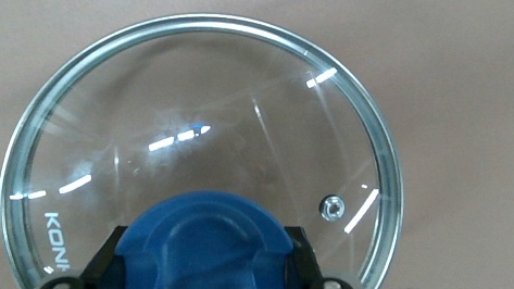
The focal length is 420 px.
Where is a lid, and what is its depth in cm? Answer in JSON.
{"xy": [179, 104], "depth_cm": 23.9}
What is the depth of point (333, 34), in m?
0.242
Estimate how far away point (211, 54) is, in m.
0.233
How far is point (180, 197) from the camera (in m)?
0.142
